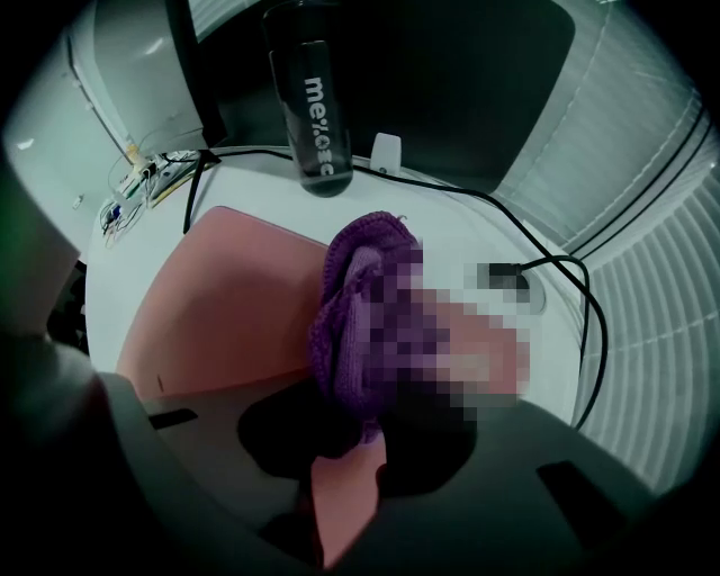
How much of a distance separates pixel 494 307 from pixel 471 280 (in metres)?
0.037

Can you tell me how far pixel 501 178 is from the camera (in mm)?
150

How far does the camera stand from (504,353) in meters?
0.136

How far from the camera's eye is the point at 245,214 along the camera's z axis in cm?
19.1

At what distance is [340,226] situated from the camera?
182 mm

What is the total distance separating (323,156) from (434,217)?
0.144m

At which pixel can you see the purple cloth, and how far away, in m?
[344, 298], 0.090 m

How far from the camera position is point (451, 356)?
136 mm

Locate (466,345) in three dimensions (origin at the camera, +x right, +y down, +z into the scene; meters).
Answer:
(0.099, 0.056, 0.139)

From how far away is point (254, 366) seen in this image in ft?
0.407

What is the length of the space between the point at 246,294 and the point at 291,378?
9.1 cm

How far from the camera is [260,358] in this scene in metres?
0.127

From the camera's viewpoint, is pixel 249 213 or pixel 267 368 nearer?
pixel 267 368

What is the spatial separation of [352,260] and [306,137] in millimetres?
138

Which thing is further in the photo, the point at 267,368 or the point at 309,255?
the point at 309,255

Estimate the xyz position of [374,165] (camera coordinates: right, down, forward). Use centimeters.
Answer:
(1.9, -17.0, 21.0)

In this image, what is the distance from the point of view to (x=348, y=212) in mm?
191

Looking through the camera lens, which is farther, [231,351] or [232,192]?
[232,192]
